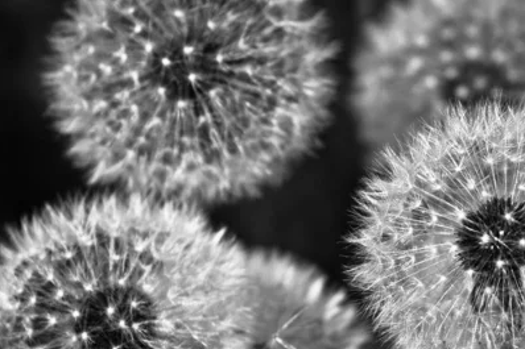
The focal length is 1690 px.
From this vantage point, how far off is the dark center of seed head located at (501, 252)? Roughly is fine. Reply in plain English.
It's 0.24 m away.

